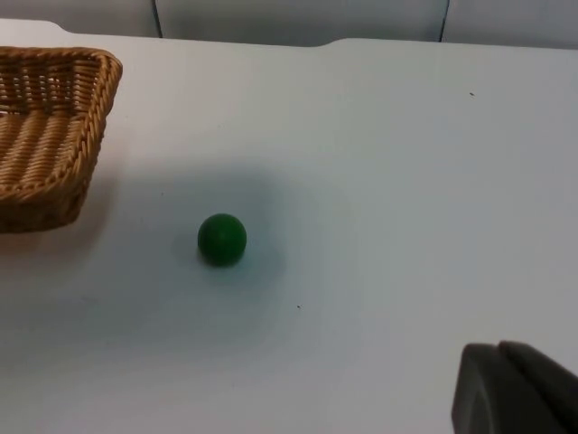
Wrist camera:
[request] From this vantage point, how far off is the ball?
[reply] 471 millimetres.
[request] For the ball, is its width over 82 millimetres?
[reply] No.
